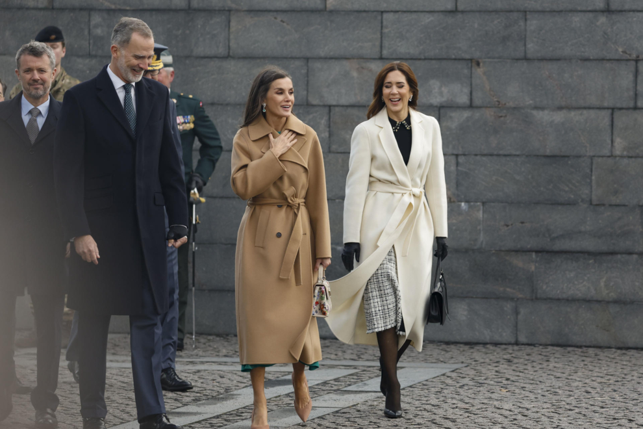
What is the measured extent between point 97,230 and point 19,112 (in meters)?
1.66

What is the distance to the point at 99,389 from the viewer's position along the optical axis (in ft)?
31.2

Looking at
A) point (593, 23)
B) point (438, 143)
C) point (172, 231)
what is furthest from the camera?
point (593, 23)

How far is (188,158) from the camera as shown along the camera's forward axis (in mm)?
15359

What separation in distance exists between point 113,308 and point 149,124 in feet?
3.35

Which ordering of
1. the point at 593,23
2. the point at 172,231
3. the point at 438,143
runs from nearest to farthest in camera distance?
the point at 172,231 < the point at 438,143 < the point at 593,23

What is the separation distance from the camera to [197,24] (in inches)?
664

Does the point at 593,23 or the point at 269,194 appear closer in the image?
the point at 269,194

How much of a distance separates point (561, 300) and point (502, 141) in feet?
5.03

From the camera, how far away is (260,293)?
10.1m

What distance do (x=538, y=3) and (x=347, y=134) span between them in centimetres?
213

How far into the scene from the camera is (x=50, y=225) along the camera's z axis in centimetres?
1075

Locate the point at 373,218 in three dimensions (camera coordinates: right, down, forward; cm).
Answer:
(34, 2, 1173)

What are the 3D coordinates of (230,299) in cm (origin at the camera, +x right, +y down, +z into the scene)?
(-86, 80, 1681)

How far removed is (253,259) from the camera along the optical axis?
33.5 feet

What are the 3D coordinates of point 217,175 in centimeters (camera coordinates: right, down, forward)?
(-98, -37, 1687)

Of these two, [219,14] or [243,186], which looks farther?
[219,14]

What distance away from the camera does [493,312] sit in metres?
16.2

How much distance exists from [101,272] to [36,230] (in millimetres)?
1433

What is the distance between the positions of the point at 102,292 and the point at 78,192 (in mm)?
549

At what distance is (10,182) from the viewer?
10.8 meters

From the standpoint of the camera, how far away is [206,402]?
452 inches
